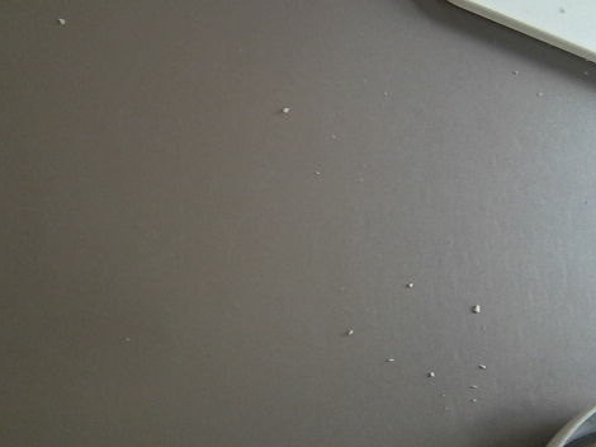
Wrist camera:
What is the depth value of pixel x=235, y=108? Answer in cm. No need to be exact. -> 29 centimeters.
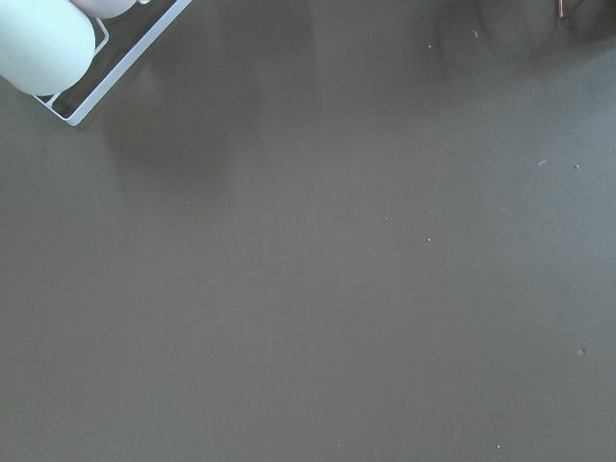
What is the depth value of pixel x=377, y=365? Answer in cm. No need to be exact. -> 38 centimeters.
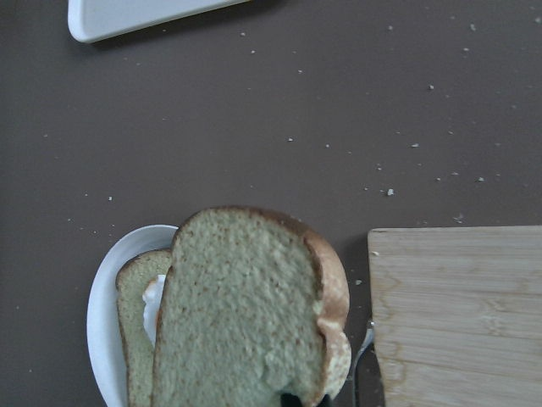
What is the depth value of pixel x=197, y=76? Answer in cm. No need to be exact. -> 37 centimeters.
